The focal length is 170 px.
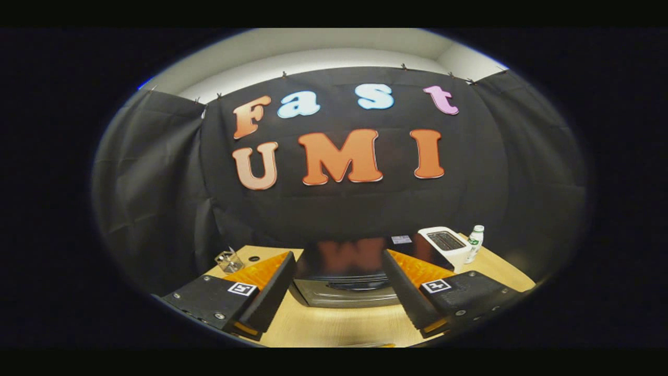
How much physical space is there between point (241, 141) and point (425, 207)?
1092 mm

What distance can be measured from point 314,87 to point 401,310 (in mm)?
1114

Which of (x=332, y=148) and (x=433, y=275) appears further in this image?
(x=332, y=148)

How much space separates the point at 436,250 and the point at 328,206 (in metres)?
0.575

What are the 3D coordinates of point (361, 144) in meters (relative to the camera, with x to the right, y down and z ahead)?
(0.114, -0.275, 0.773)

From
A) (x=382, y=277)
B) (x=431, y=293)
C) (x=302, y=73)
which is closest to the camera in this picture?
(x=431, y=293)

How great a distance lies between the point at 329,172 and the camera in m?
0.824

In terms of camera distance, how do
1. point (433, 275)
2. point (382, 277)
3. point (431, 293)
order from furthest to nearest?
point (382, 277) → point (433, 275) → point (431, 293)

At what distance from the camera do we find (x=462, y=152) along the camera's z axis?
709 mm

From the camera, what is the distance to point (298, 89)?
2.440 feet

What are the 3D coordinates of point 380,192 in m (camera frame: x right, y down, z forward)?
(0.205, -0.014, 0.810)

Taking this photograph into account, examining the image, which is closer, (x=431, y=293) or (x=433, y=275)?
(x=431, y=293)

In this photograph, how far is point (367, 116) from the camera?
740mm

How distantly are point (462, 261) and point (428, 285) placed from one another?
0.490 m

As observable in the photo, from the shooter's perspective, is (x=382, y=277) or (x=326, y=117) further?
(x=326, y=117)

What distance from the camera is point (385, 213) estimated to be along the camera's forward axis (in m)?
0.826

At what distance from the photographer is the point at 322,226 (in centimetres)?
88.2

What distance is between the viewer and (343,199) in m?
0.840

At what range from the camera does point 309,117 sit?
2.538 ft

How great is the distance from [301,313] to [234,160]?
97.1cm

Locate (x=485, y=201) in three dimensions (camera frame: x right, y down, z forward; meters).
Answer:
(0.865, 0.046, 0.727)

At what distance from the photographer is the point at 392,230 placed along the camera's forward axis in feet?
2.753

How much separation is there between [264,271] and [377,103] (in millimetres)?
877
